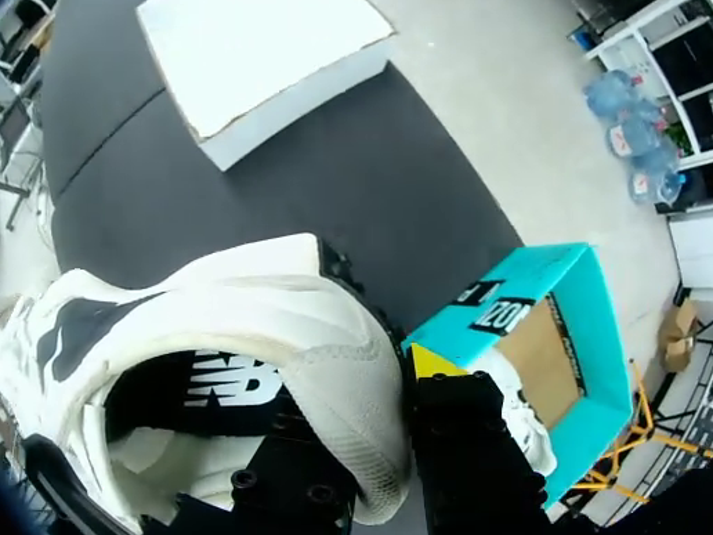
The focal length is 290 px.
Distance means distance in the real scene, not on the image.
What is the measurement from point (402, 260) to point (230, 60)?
1.176 feet

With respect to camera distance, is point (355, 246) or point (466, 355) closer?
point (466, 355)

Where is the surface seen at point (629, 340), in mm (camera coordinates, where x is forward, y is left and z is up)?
(1414, -1983, -620)

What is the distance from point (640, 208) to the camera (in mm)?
1403

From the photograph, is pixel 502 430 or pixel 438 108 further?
pixel 438 108

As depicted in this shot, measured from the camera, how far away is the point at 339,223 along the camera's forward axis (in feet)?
1.289

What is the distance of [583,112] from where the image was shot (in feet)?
4.311

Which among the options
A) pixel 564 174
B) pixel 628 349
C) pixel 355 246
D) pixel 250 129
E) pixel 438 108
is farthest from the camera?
pixel 628 349

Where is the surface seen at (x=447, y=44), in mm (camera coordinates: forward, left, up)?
(1193, -456, 1201)

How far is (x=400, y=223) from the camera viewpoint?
1.322 feet

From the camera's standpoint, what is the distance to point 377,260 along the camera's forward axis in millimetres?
401

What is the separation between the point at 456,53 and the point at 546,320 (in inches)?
58.31

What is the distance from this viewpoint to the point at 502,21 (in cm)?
123.0

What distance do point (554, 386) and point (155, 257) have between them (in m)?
0.726

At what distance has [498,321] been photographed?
0.277m

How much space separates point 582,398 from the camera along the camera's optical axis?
0.445 m

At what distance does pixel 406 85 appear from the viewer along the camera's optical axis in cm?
39.7

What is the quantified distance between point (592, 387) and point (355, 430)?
59.9 centimetres

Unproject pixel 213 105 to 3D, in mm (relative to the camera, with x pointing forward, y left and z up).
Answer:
(272, 172, 179)

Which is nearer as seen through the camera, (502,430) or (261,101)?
(502,430)

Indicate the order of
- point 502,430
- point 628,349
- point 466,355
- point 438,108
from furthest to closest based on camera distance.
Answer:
1. point 628,349
2. point 438,108
3. point 466,355
4. point 502,430

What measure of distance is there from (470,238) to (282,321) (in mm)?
392

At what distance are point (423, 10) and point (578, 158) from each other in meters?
1.305
